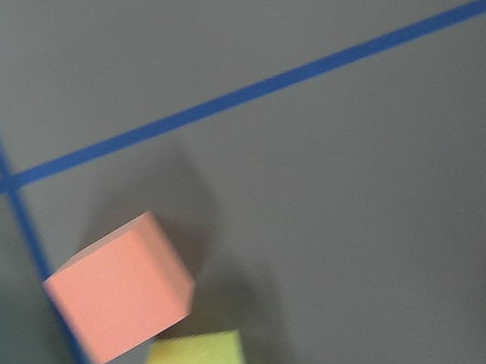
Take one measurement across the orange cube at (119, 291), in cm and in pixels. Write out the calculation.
Real size ≈ 8.0 cm
Opposite edges: (69, 323), (177, 256)
Apparent size = √((177 − 69)² + (323 − 256)²) = 127 px
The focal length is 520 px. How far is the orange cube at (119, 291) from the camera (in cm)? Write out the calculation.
Distance from the camera = focal length × real size ÷ apparent size = 520 × 8.0 ÷ 127 = 32.8 cm
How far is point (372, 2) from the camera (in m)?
0.339
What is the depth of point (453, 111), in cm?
33.6
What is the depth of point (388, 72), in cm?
33.9
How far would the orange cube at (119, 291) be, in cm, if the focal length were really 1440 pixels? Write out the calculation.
Distance from the camera = focal length × real size ÷ apparent size = 1440 × 8.0 ÷ 127 = 90.7 cm
